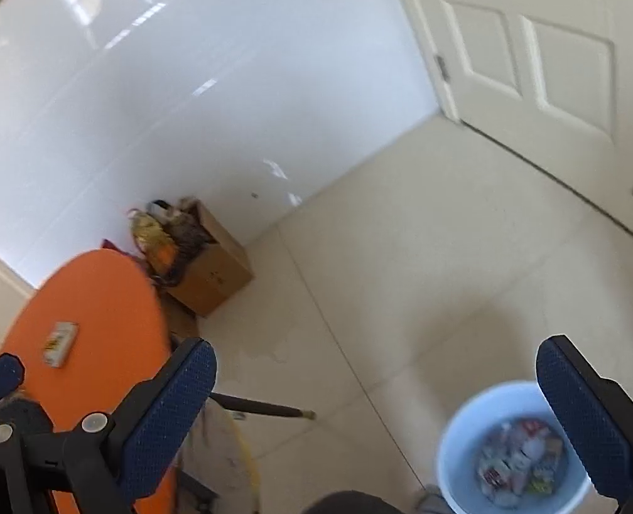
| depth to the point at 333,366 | 105.7 centimeters. |
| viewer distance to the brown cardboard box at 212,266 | 128.9 centimeters. |
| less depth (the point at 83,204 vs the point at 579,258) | The point at 579,258. |
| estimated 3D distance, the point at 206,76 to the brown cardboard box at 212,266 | 62.3 centimeters. |
